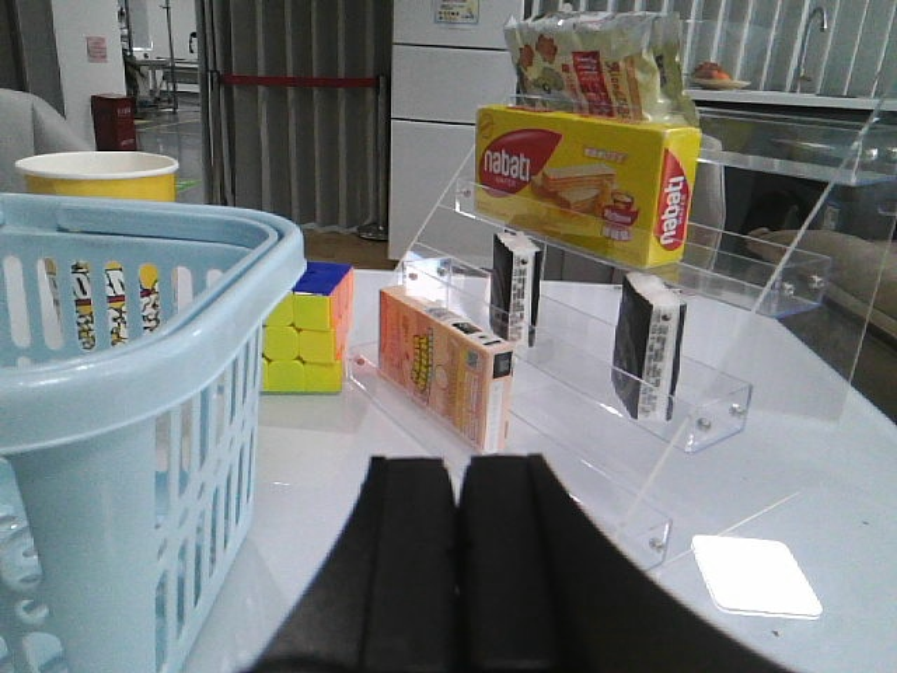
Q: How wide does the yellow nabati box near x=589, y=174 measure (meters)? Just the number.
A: 0.090
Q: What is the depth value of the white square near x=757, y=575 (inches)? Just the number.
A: 15.9
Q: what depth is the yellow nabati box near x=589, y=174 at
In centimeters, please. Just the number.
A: 48.7
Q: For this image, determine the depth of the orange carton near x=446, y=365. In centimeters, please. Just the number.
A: 51.5
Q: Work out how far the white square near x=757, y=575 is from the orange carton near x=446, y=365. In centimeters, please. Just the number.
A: 24.1
